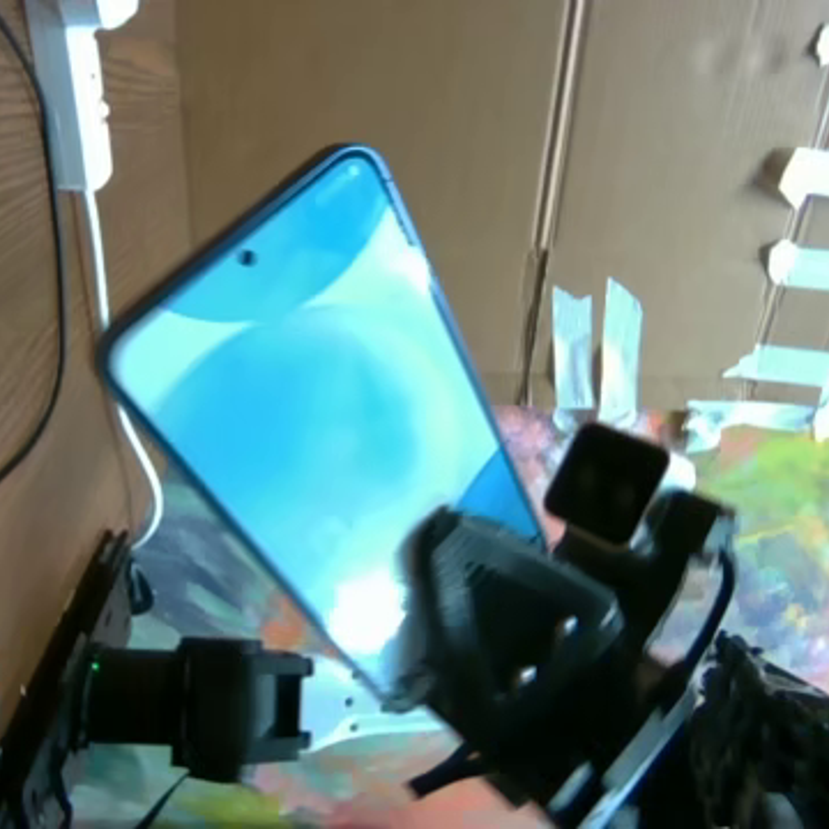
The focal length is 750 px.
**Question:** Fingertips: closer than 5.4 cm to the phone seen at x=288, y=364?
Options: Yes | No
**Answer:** No

